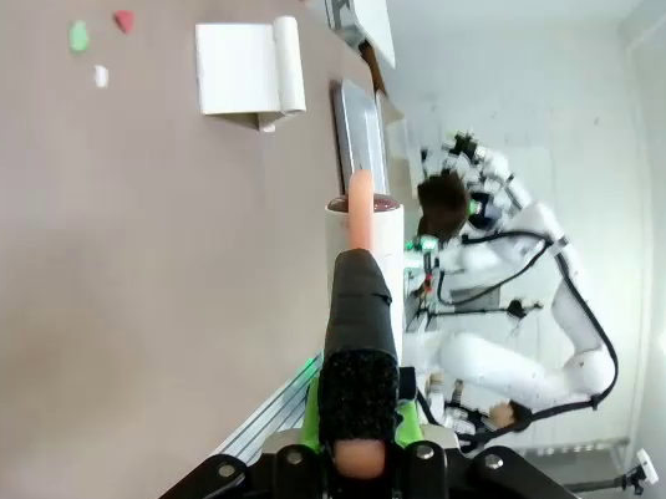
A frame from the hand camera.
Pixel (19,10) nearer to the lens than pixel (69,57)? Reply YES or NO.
YES
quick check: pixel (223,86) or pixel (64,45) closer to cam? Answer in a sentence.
The nearer one is pixel (64,45).
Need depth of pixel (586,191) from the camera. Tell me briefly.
Estimated at 341.3 centimeters.
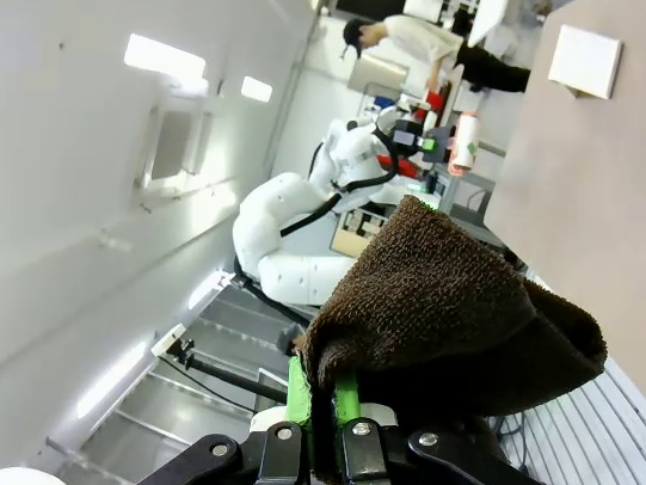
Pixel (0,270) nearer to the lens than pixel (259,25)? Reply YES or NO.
YES
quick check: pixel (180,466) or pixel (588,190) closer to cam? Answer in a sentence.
The nearer one is pixel (180,466).
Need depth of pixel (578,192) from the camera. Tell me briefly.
Estimated at 62.8 centimeters.
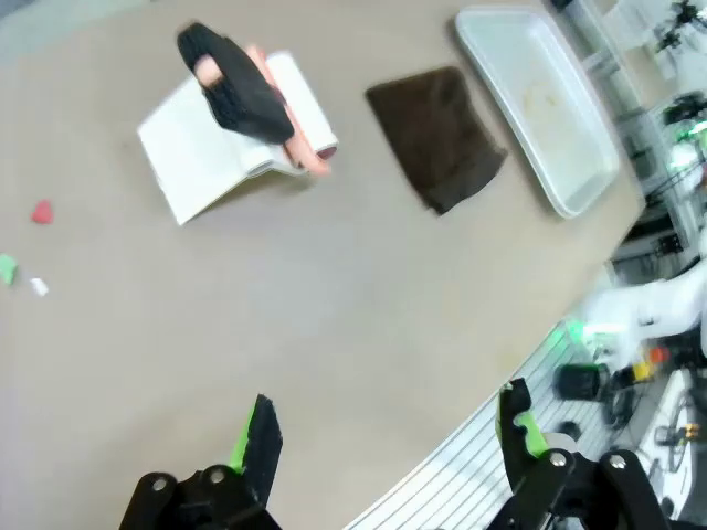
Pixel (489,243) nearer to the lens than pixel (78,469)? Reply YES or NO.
NO
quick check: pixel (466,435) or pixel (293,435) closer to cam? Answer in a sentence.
The nearer one is pixel (293,435).
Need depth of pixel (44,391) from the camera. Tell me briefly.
Estimated at 25.6 centimeters.
